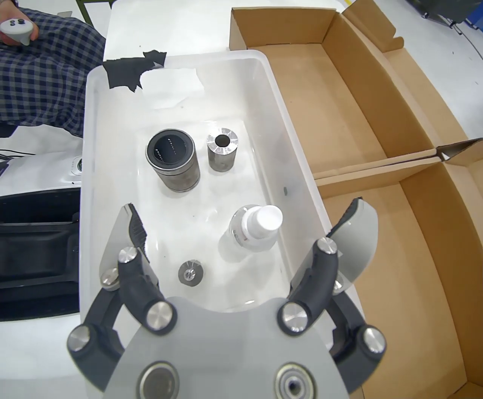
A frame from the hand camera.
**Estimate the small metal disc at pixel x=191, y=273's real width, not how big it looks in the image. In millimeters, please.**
24 mm

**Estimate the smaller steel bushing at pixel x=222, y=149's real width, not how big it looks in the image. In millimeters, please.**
35 mm

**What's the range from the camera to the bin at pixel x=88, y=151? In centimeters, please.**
15.1 cm

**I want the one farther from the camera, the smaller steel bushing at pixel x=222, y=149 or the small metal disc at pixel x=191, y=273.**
the smaller steel bushing

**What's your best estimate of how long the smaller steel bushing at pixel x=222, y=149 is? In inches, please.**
2.3 in

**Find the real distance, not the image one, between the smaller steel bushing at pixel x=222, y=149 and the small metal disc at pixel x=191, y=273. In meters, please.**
0.136 m

